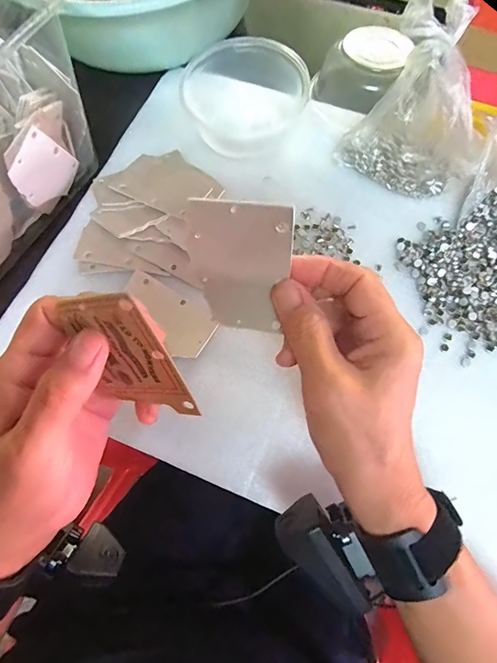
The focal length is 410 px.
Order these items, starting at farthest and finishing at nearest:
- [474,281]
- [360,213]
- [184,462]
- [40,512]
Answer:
[360,213] → [474,281] → [184,462] → [40,512]

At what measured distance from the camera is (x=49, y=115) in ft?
1.074

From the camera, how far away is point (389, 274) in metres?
0.346

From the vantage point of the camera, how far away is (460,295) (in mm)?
331

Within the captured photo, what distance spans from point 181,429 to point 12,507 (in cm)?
14.3

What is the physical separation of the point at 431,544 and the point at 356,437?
0.066 m

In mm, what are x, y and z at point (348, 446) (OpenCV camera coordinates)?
(49, 57, 197)

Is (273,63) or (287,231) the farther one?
(273,63)

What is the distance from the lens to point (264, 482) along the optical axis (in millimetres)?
291

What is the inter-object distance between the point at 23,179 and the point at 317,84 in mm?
295

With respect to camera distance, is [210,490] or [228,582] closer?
[228,582]

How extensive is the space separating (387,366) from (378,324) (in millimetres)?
22

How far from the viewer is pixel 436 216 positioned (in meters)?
0.364

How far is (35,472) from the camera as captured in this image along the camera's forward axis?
0.573 ft

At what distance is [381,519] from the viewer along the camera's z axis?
19.8 centimetres

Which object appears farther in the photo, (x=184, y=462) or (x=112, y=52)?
(x=112, y=52)

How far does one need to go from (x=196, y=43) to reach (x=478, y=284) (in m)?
0.372

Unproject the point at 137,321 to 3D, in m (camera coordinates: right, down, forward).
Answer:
(-0.048, -0.004, 0.176)

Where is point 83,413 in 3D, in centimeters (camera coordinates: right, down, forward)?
(-9.3, 4.6, 22.4)

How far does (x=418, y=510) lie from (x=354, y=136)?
31.7 cm

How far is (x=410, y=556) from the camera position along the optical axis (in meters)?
0.194

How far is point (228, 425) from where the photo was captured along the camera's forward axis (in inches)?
12.16

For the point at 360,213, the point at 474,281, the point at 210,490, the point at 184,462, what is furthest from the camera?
the point at 210,490
